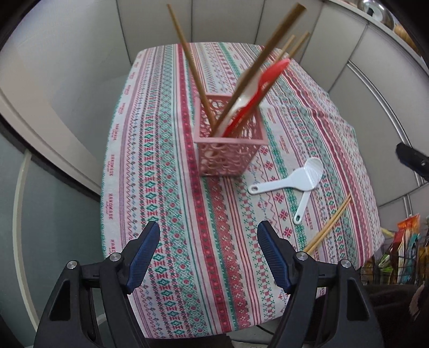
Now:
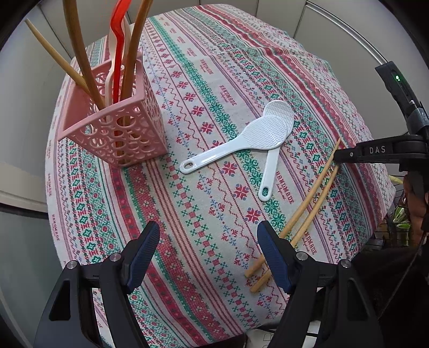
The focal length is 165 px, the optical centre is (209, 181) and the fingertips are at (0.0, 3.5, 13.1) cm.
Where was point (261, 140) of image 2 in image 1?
[300, 183]
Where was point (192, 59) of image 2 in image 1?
[261, 104]
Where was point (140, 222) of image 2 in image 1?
[211, 221]
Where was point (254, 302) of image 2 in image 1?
[277, 295]
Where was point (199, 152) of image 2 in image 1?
[262, 181]
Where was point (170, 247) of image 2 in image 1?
[230, 244]
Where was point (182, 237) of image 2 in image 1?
[241, 237]
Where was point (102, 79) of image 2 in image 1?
[214, 105]
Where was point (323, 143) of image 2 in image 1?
[337, 194]
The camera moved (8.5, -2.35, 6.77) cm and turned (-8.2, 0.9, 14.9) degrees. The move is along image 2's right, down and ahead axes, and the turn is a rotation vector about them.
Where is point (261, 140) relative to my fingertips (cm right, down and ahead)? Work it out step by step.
In image 1: (300, 183)
Lens distortion: too large to triangulate
Depth by eye: about 18.4 cm
Right of the camera: about 6.0 cm
Down from the camera: about -4.8 cm
Offset = (right, down, depth) - fingertips = (6.0, -4.8, 18.4) - (0.0, 3.5, 13.1) = (6.0, -8.3, 5.3) cm
Would the fingertips close on that exact spot? no
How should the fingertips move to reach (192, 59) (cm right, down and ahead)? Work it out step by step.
In image 1: (261, 104)
Lens distortion: too large to triangulate
Depth by eye: about 22.8 cm
Right of the camera: about -3.0 cm
Down from the camera: about -21.3 cm
Offset = (right, down, depth) - fingertips = (-3.0, -21.3, 22.8) - (0.0, 3.5, 13.1) = (-3.0, -24.8, 9.7) cm
Would the fingertips close on that exact spot? no
